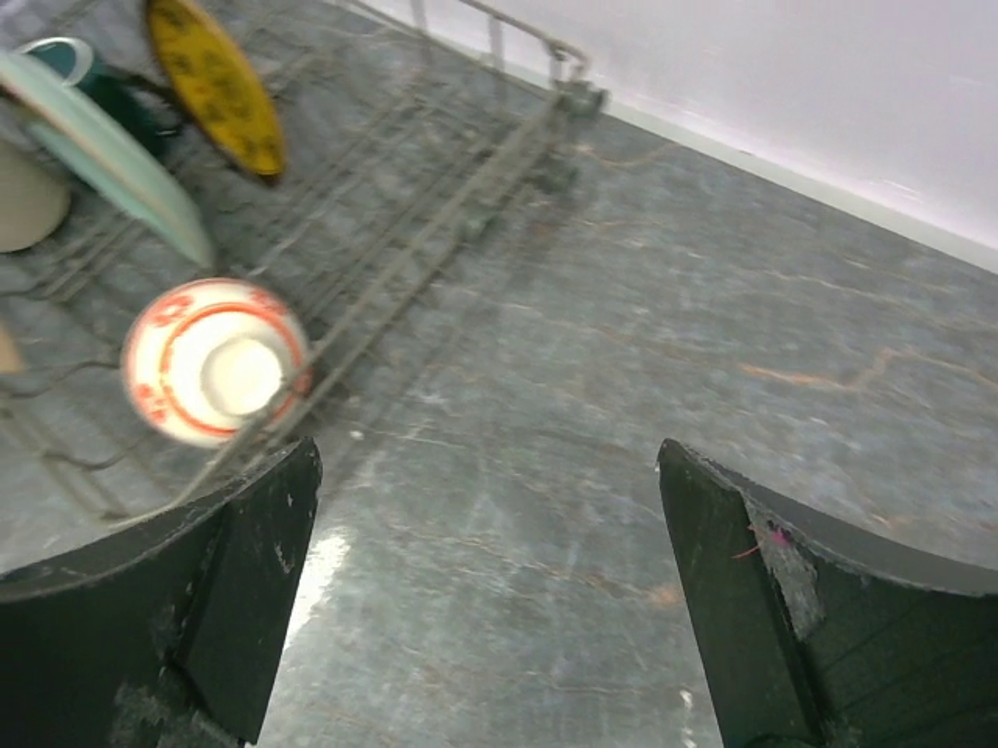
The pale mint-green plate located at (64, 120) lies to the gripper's left.
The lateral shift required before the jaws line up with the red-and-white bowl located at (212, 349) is 6 in to the left.
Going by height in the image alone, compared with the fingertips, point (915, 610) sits lower.
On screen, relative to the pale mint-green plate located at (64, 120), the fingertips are lower.
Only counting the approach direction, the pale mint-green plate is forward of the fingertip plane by 9 in.
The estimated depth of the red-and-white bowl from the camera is 14 in.
